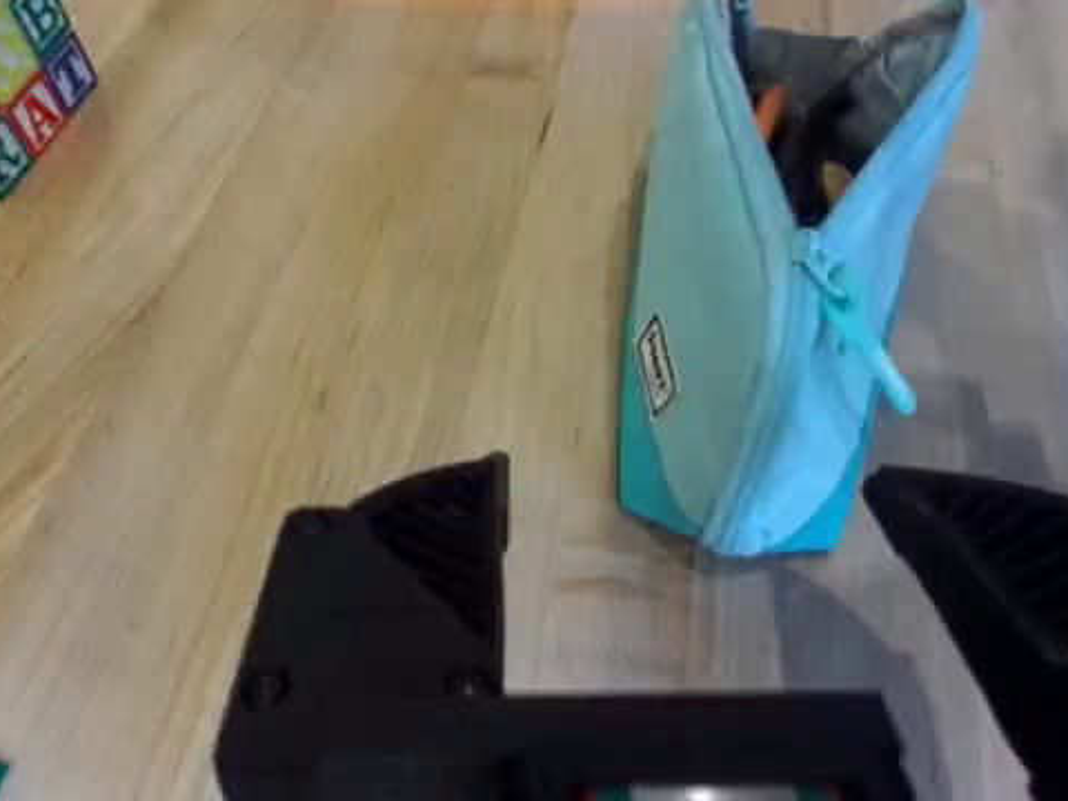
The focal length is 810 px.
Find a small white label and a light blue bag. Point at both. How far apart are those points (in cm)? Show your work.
Small white label: pixel (655, 359), depth ≈ 27.4 cm
Light blue bag: pixel (759, 366), depth ≈ 22.4 cm
Difference across the image ≈ 2.1 cm
Depth difference = 27.4 - 22.4 = 5.0 cm
Distance = √(difference across the image² + depth difference²) = √(2.1² + 5.0²) = 5.4 cm
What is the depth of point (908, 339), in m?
0.329
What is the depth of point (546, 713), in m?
0.092
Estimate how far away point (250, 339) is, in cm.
32.6
